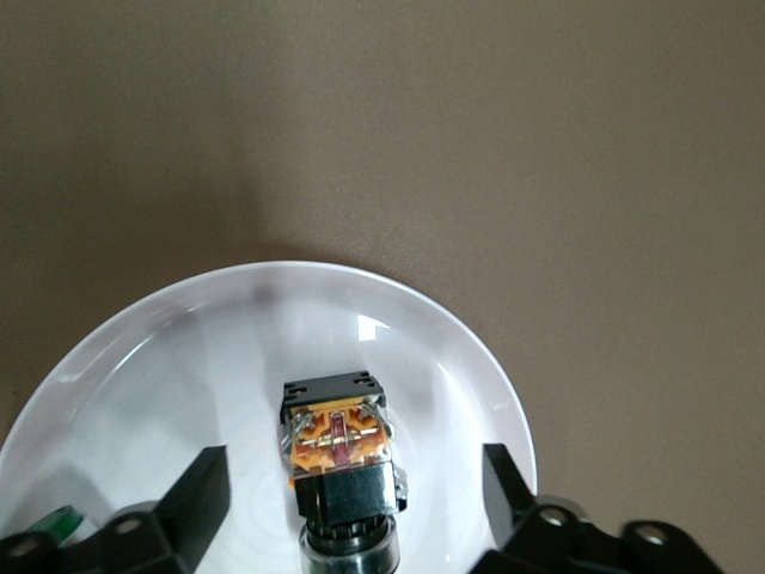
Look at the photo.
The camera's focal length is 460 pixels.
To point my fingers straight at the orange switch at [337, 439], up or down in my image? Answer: Up
